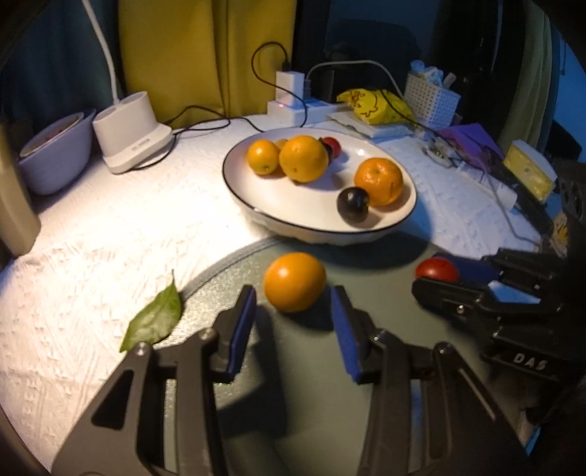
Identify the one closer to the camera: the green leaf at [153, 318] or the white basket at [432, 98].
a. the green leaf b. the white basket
a
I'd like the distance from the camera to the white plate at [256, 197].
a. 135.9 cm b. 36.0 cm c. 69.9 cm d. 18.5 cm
d
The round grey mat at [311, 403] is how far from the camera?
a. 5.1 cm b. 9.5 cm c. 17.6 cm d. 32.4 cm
b
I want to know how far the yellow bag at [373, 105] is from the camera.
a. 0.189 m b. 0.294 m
b
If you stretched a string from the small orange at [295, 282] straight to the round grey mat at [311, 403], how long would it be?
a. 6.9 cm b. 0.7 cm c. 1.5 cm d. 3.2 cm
a
